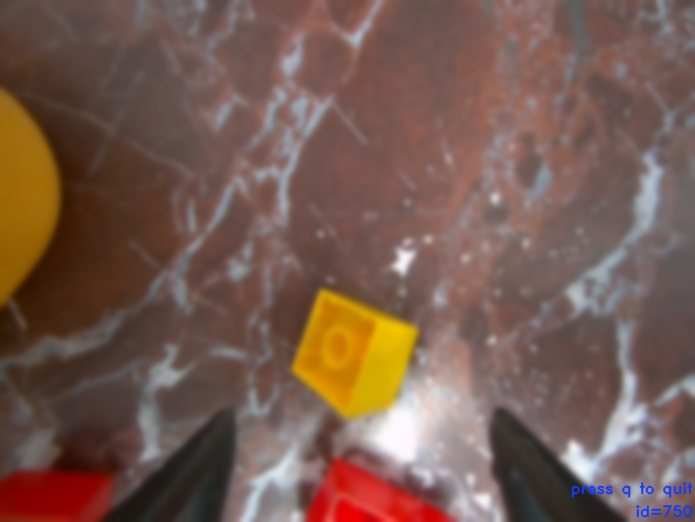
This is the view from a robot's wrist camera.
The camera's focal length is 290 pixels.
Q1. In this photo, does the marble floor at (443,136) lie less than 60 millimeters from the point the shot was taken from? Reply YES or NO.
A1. NO.

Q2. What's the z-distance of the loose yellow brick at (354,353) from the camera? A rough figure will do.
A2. 102 millimeters.

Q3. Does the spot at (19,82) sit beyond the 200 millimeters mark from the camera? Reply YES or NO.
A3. NO.

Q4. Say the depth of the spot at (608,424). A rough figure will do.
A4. 138 millimeters.

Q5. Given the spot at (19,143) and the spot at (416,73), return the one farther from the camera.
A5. The spot at (416,73).

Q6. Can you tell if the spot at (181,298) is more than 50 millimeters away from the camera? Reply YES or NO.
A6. YES.

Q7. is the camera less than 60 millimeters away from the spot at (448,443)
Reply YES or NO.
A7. NO.

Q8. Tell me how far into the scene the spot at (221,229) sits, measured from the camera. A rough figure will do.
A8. 120 millimeters.

